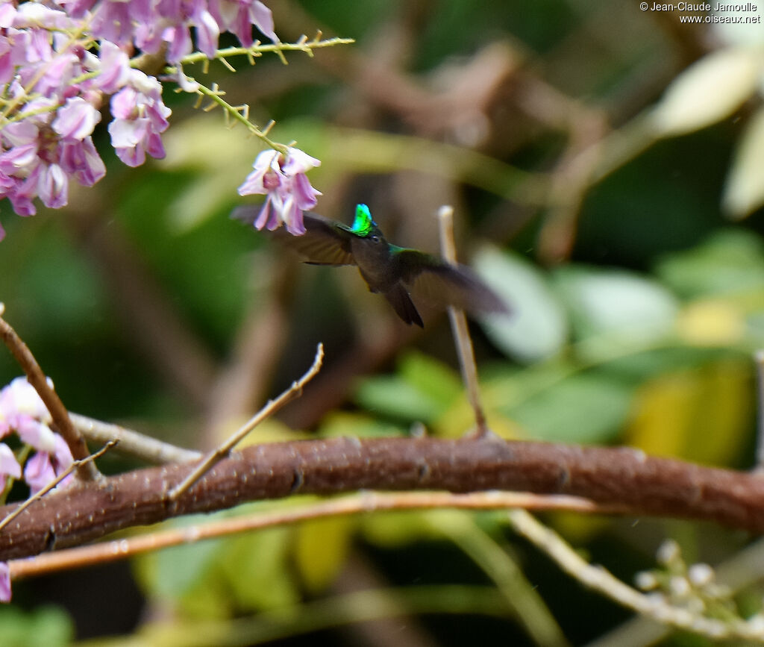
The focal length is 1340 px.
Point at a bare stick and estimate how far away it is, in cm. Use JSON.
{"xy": [284, 519], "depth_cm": 63.3}
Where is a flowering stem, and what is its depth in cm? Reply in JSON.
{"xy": [265, 49], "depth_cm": 44.0}
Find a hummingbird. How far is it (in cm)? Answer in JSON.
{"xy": [384, 263], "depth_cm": 49.9}
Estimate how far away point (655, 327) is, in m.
0.879
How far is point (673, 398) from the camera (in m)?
0.943
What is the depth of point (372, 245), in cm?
50.0
